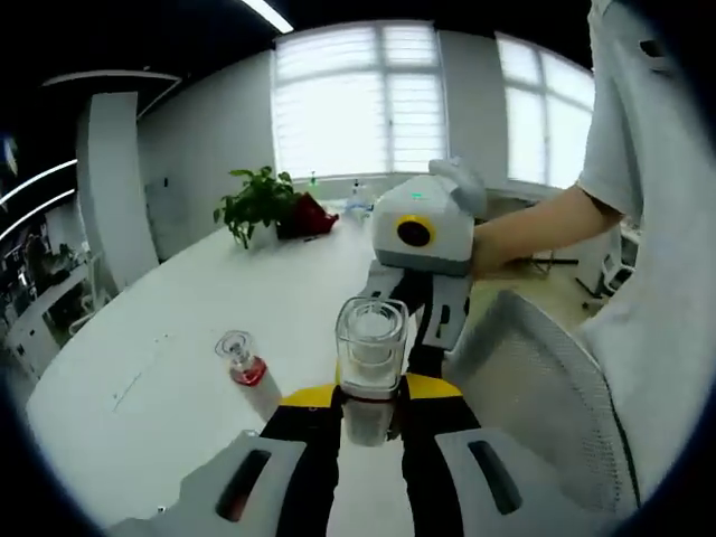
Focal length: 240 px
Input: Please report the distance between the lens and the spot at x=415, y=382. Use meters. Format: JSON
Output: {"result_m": 0.104}
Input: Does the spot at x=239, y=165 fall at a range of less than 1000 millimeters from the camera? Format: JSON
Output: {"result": false}
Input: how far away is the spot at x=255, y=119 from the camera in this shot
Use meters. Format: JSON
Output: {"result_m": 2.022}
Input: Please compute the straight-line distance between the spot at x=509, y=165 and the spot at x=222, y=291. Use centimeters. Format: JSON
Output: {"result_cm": 272.0}
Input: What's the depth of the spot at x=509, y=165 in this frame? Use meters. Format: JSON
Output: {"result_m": 2.030}
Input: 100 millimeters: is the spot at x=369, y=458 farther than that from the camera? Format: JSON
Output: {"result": true}
